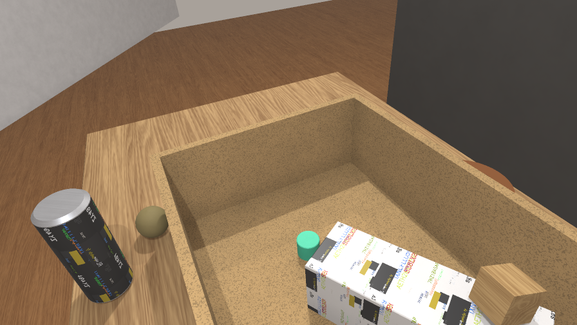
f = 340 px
1. the block at (506, 295) further than 60 centimetres from cam
Reply YES or NO.
NO.
2. Report the depth value at the can at (83, 244). (Unit: cm) A rough figure will do. Don't use digits.
Thirty-four centimetres.
3. I need to know: is the ball at (151, 222) over 70 centimetres from the camera? Reply YES or NO.
NO.
4. How far back from the lens is the spot at (486, 176)? (Unit: cm) A rough figure will do. Don't use digits.
Thirty-four centimetres.
5. Hey, which is nearer the camera, the cylinder at (307, 244) or the spot at (368, 146)?
The cylinder at (307, 244).
6. Length of the straight line joining the block at (506, 295) and the ball at (151, 222)? (Unit: cm) A rough figure will do. Don't use digits.
Thirty-nine centimetres.
7. which is deeper the spot at (312, 207) or the spot at (152, 184)
The spot at (152, 184).
8. Can you tell me whether the spot at (377, 314) or the spot at (297, 155) is closer to the camera?
The spot at (377, 314).
